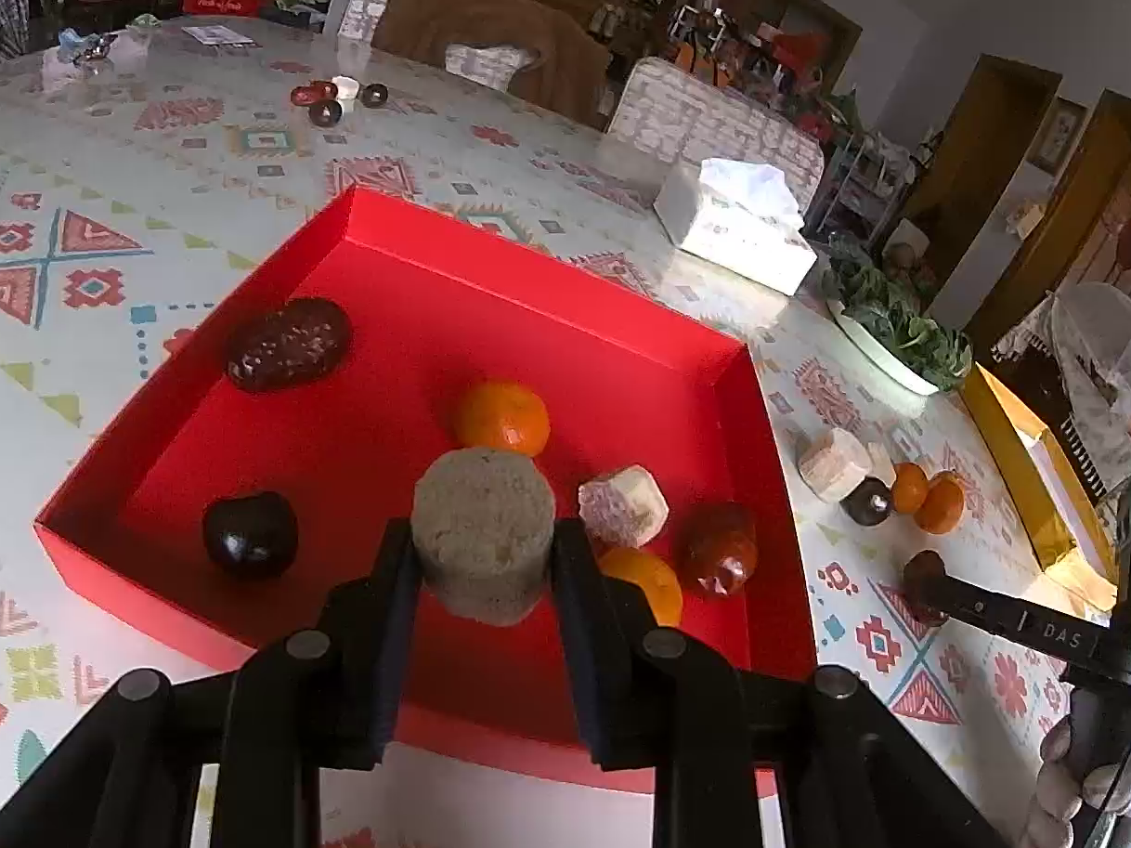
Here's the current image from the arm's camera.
Find a red box. Give the pixel, then the depth in millimetres. Not visible? Then just say none. -> (544, 279), 297 millimetres
Give a pixel on a white block, and its distance along the optical axis in millimetres. Not visible? Then just say none. -> (625, 502), 189 millimetres
Locate the tissue box with one point. Not visible? Then just say none. -> (740, 223)
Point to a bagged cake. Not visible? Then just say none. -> none
Tell me the distance from the viewpoint to the dark round fruit at (250, 535). Use millimetres. Not visible? Then just say none. -> 144 millimetres.
